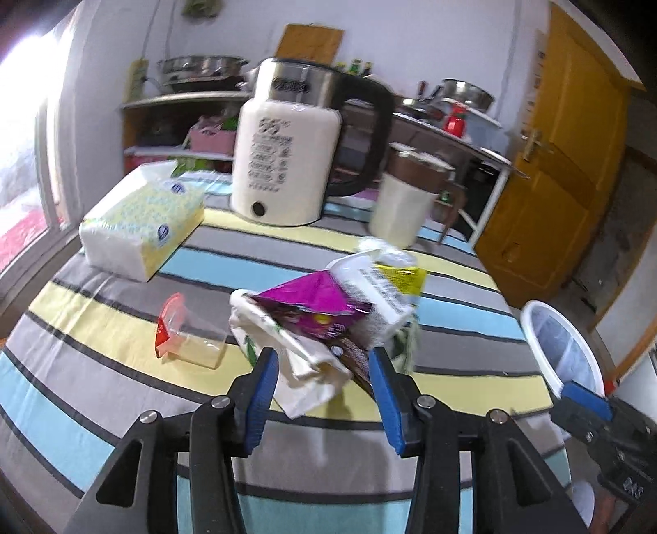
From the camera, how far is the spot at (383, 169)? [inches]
It's 12.3 in away.
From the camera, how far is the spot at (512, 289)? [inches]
It's 48.2 in away.
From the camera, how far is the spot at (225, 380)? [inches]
It's 6.1 in away.
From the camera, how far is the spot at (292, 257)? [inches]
It's 10.9 in away.
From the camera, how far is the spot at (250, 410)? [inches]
It's 3.0 in away.
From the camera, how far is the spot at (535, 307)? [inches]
It's 13.2 in away.
